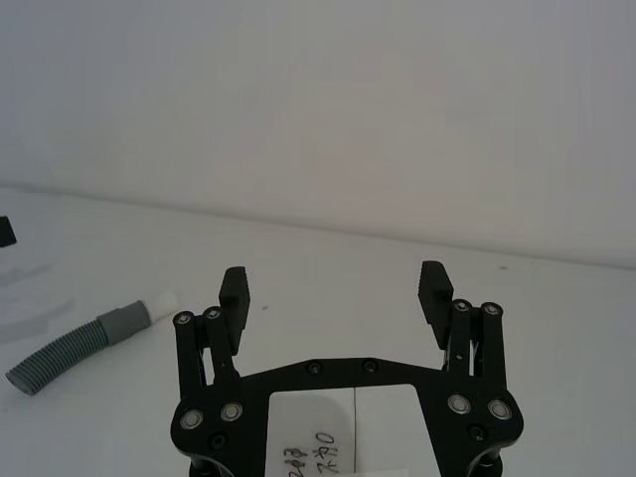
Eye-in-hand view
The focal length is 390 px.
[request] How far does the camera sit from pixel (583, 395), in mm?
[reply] 277 mm from the camera.
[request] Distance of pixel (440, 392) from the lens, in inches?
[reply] Roughly 4 in from the viewpoint.
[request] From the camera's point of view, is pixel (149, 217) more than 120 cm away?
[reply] no
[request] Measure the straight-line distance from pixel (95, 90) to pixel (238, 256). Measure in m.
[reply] Around 0.26 m.
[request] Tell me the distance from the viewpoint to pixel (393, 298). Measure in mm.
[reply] Looks like 355 mm.
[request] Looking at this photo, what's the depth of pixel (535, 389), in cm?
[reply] Estimated at 28 cm.
